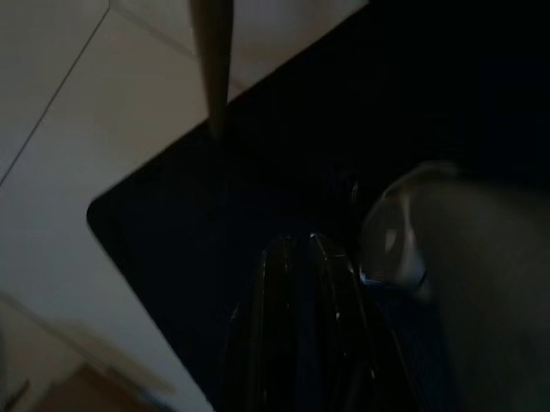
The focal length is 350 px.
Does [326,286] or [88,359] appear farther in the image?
[88,359]

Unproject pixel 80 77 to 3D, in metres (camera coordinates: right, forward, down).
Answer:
(-0.361, 0.634, -0.237)

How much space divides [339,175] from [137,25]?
1.495 ft

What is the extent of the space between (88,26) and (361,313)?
749mm

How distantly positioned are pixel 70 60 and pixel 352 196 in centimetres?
57.5

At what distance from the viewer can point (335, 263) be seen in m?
0.084

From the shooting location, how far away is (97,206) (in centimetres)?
62.9

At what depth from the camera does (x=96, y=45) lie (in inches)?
24.77

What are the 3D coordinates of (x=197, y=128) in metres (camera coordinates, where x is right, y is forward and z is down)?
(-0.136, 0.608, -0.136)

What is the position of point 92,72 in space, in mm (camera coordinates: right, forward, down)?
(-337, 632, -246)

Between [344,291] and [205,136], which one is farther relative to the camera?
[205,136]

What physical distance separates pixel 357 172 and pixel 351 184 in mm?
23

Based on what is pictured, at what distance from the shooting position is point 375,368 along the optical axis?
0.063 m

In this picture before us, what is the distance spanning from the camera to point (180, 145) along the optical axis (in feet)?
2.009

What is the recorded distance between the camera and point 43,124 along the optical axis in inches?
25.56

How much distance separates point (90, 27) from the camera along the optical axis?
2.057ft

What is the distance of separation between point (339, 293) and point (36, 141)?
756mm

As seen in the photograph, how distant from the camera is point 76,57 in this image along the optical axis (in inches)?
24.95

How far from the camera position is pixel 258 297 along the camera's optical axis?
78 mm

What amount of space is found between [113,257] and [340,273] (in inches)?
25.00

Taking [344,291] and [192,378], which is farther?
[192,378]
